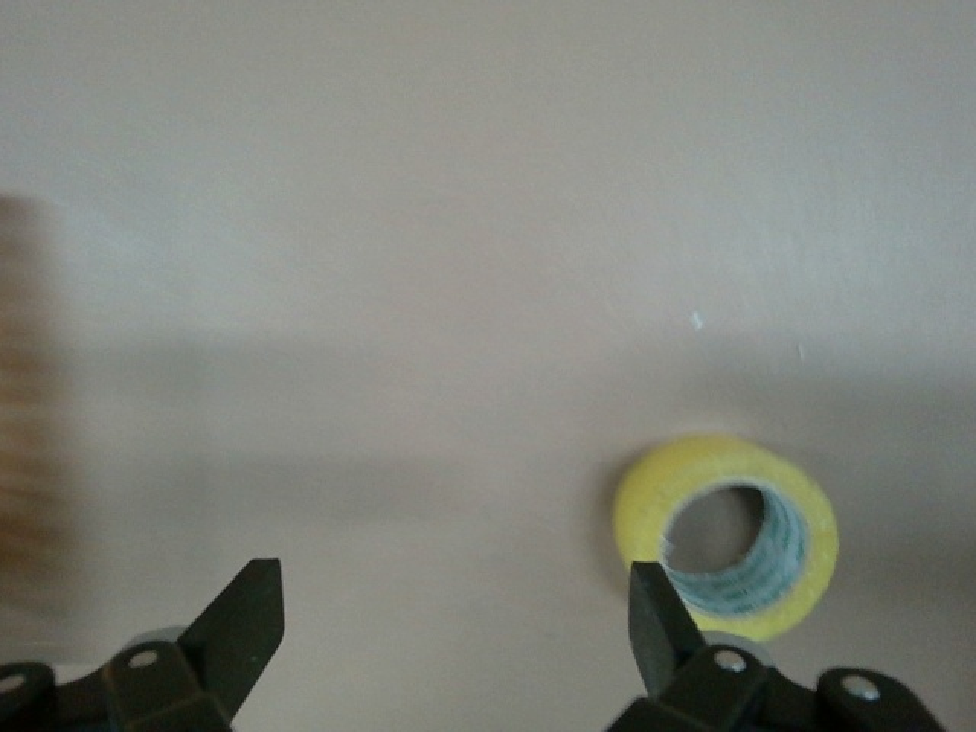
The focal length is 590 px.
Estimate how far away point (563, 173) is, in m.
0.333
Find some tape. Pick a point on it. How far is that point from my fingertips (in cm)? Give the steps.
Where the fingertips would meet: pixel (455, 596), depth ~ 16.4 cm
Tape: pixel (760, 595), depth ~ 33.0 cm
Ahead = object depth - fingertip depth = 33.0 - 16.4 = 16.6 cm
Right of the fingertips ~ 16.1 cm
Down from the fingertips ~ 6.3 cm
Distance = sqrt(ahead**2 + right**2 + down**2) = sqrt(16.6**2 + 16.1**2 + 6.3**2) = 24.0 cm
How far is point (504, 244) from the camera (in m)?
0.337
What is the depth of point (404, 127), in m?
0.330
